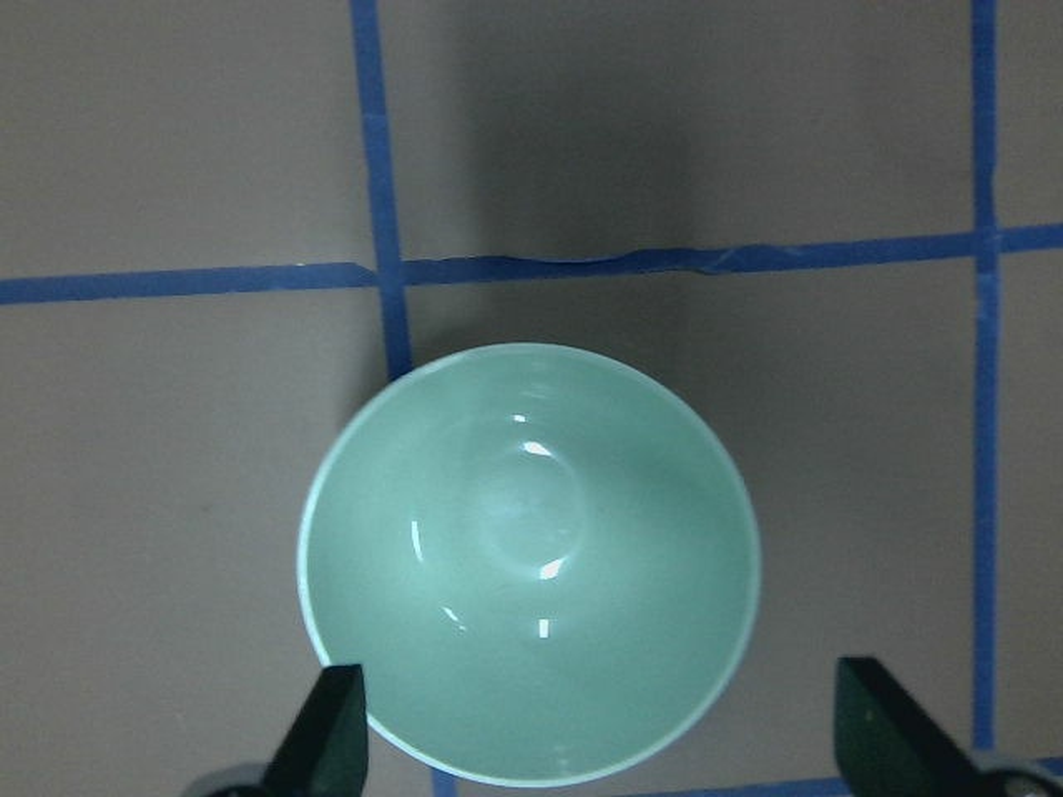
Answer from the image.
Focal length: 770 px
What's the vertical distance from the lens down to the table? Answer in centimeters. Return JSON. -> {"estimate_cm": 30}
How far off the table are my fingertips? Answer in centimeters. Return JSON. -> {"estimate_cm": 16}
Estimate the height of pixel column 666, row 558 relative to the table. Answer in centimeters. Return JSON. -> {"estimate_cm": 3}
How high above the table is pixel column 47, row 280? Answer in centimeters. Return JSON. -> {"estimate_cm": 0}
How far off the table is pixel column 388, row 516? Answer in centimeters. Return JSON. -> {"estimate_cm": 3}
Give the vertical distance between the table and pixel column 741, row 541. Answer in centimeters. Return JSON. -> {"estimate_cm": 7}
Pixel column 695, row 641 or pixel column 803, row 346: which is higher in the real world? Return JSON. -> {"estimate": "pixel column 695, row 641"}
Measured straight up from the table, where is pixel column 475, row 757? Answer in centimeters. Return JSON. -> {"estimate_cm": 7}
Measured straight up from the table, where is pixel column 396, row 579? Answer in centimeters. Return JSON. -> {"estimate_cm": 3}
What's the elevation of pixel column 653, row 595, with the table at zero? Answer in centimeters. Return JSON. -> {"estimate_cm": 3}
